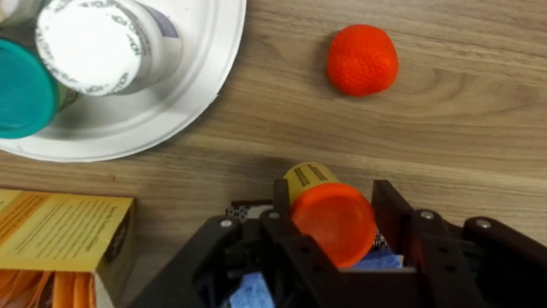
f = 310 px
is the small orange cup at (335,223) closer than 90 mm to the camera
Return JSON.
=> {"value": false}
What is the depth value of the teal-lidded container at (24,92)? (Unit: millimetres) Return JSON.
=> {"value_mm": 158}
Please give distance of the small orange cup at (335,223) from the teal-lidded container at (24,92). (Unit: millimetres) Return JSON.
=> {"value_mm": 172}
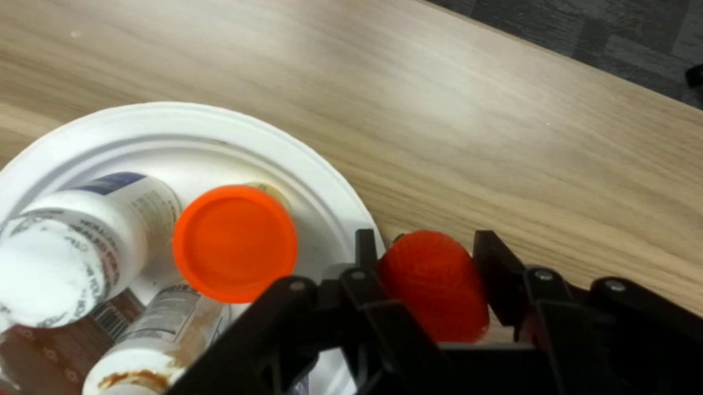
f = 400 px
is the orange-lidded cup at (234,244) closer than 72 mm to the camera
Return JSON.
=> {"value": false}
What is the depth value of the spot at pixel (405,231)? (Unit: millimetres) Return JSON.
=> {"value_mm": 234}
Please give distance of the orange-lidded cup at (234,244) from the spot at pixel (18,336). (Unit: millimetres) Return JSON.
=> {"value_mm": 83}
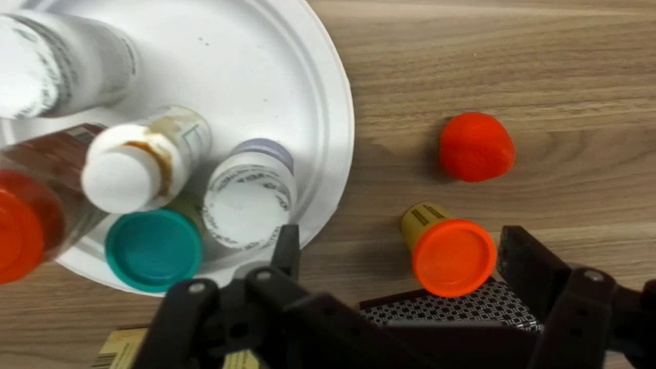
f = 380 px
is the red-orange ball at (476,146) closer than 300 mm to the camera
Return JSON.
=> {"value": true}
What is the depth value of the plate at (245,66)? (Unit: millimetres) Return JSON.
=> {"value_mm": 231}
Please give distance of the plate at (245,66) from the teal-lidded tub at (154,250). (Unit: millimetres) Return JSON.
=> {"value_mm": 120}
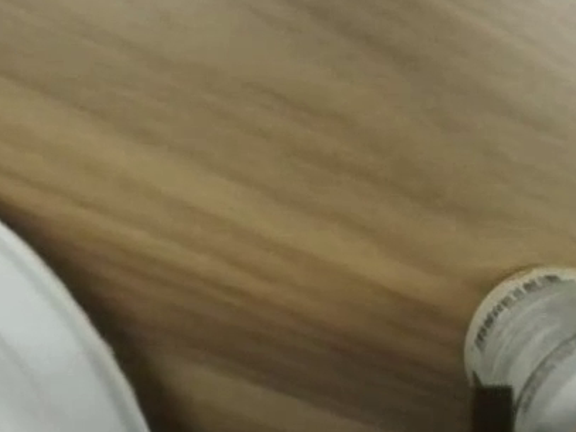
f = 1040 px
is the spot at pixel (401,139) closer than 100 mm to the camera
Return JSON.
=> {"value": false}
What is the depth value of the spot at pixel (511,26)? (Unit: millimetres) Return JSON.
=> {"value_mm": 230}
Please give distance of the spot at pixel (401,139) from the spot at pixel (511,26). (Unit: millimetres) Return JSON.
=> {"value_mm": 35}
